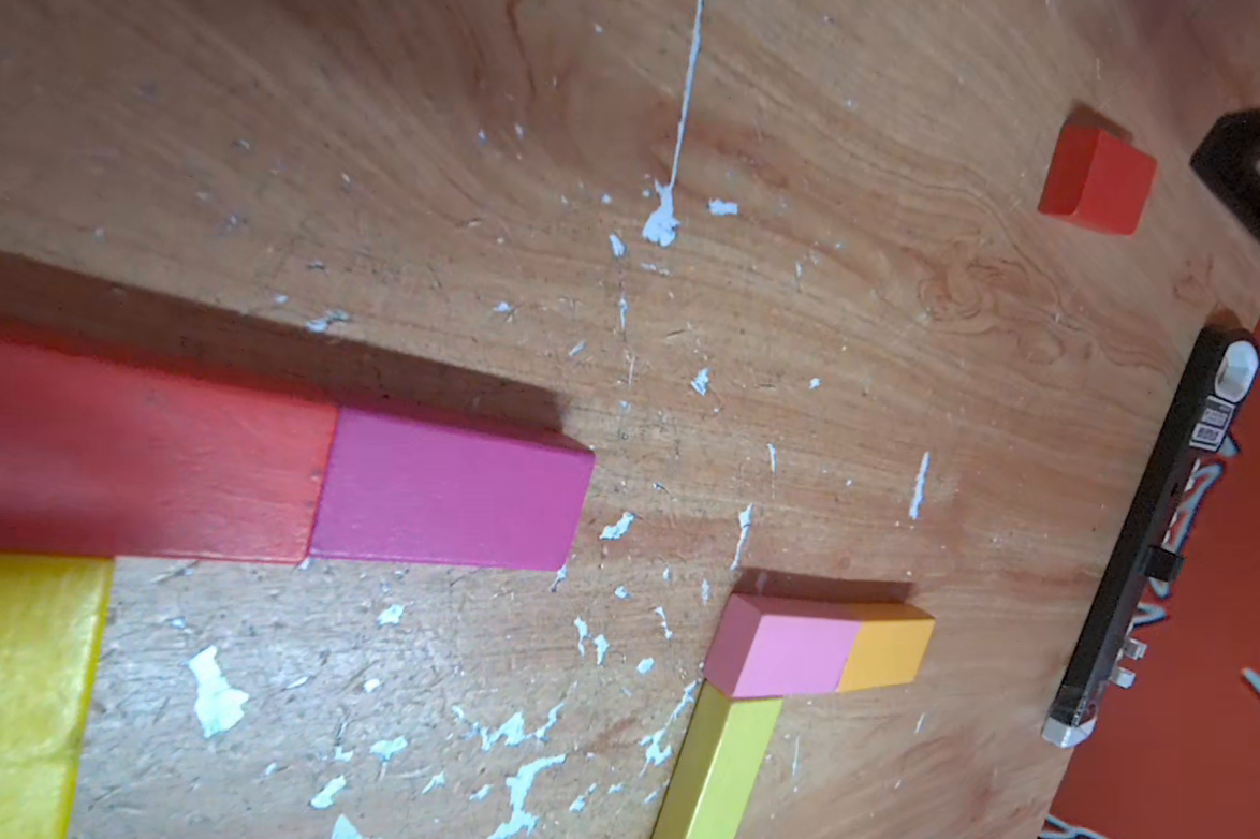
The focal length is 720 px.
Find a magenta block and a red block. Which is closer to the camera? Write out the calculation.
Magenta block: pixel (442, 488), depth ≈ 14.6 cm
Red block: pixel (28, 439), depth ≈ 10.4 cm
Comparison: 10.4 < 14.6
Closer: red block
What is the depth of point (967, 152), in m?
0.240
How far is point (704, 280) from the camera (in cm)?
19.0
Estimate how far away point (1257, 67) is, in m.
0.363
